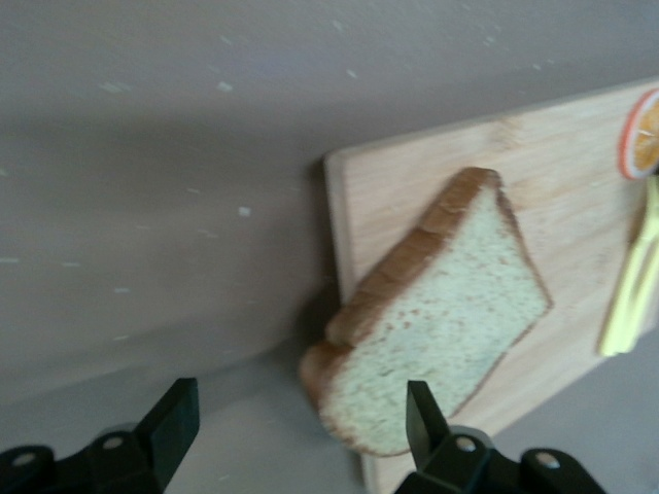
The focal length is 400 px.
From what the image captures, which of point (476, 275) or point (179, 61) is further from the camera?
point (476, 275)

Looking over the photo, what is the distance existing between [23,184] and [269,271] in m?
0.096

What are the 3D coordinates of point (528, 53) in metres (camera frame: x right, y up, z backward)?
(0.107, 0.107, -0.216)

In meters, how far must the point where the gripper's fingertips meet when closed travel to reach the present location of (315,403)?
0.026

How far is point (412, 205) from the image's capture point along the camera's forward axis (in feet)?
0.633

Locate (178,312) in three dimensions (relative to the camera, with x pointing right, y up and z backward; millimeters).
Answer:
(-65, -27, -169)

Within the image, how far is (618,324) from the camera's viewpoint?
0.335 m

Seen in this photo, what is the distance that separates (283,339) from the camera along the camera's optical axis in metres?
0.201

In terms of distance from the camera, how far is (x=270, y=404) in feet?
0.690

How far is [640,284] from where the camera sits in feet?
1.092

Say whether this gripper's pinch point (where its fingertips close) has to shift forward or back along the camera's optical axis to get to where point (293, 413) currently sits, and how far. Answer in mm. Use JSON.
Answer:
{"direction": "forward", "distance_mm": 57}

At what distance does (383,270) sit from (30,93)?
0.149m

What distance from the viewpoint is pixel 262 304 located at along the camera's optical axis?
18.8 cm

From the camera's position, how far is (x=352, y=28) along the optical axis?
0.165 metres

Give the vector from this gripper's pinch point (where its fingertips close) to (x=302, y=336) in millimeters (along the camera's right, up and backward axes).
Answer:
(-5, 15, -42)

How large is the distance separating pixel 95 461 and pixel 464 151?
0.189 metres

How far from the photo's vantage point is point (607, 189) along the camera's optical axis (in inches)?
10.52

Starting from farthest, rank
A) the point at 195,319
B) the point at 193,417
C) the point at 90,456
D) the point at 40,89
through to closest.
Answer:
the point at 195,319 > the point at 193,417 > the point at 40,89 > the point at 90,456

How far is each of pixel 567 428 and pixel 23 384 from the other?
0.457m

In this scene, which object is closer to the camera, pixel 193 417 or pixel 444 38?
pixel 193 417

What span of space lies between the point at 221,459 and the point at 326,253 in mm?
121

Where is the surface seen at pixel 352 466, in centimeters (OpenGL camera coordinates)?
(1.3, -14.3, -25.9)

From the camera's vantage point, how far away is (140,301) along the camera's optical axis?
0.160 m

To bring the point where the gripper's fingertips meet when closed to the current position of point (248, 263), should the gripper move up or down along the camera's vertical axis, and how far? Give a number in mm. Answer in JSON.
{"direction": "up", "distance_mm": 53}

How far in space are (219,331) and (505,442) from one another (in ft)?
0.952

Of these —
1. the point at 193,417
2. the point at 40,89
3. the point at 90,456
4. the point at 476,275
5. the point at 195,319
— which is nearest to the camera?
the point at 90,456
